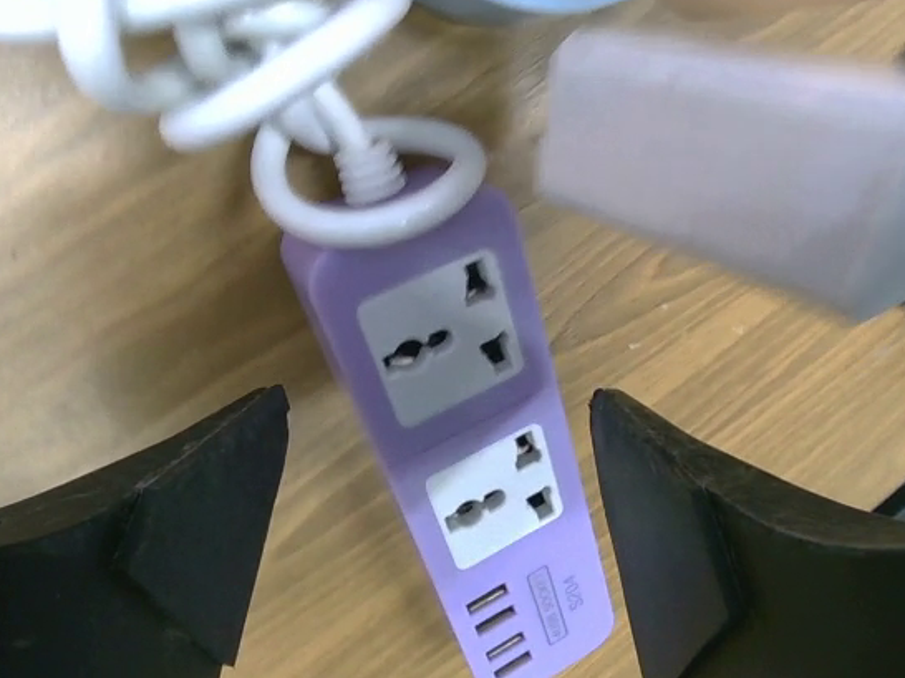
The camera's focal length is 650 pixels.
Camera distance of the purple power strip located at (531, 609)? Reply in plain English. I'd estimate 18.8 cm.
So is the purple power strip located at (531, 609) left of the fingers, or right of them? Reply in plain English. Pretty sure it's right.
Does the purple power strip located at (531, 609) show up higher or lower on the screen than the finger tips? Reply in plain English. In the photo, the purple power strip located at (531, 609) appears lower than the finger tips.
